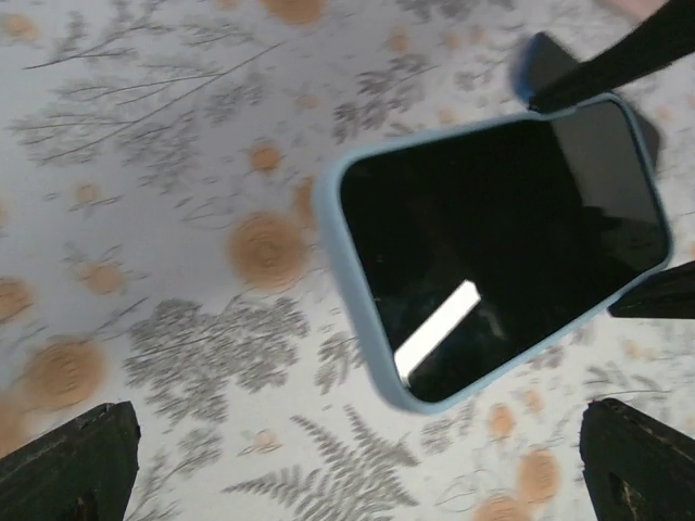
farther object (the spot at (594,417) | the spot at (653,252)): The spot at (653,252)
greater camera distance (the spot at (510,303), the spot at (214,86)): The spot at (214,86)
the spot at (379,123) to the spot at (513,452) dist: 21.0cm
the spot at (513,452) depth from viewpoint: 26.5cm
